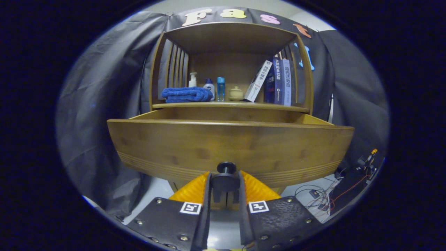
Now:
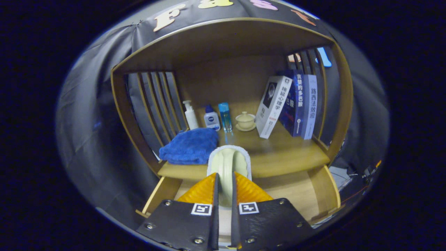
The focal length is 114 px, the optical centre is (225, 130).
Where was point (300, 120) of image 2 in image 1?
[279, 90]
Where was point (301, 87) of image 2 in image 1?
[278, 67]
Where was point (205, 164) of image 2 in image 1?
[198, 102]
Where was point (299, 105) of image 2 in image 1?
[278, 78]
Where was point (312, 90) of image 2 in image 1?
[286, 68]
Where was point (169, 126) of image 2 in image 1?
[175, 83]
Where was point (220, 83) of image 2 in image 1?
[221, 68]
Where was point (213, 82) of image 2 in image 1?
[216, 66]
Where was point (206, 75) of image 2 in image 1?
[213, 61]
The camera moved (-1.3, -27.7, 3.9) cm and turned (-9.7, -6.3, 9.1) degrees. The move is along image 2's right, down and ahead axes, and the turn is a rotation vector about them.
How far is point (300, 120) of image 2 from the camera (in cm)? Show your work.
In image 1: (279, 90)
Lens distortion: too large to triangulate
Depth ≈ 32.8 cm
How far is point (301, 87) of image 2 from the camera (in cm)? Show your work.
In image 1: (278, 67)
Lens distortion: too large to triangulate
Depth ≈ 27.5 cm
